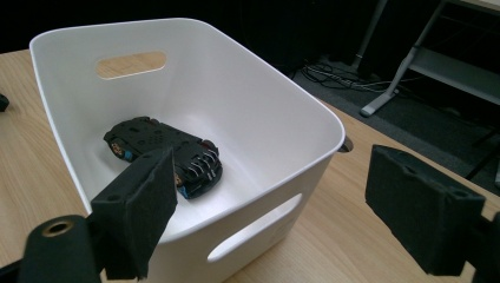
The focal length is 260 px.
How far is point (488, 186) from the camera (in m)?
1.256
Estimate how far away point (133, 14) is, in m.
1.200
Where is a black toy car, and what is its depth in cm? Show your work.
Location: (140, 135)
Opposite edges: (120, 122), (217, 181)
Size in the image = √((217 − 120)² + (181 − 122)²) = 114 px
Actual size ≈ 14.3 cm
Distance from the camera = focal length × actual size / size in the image = 260 × 14.3 / 114 = 32.6 cm
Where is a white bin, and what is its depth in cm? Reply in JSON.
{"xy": [216, 93], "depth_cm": 33.7}
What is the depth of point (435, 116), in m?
1.654
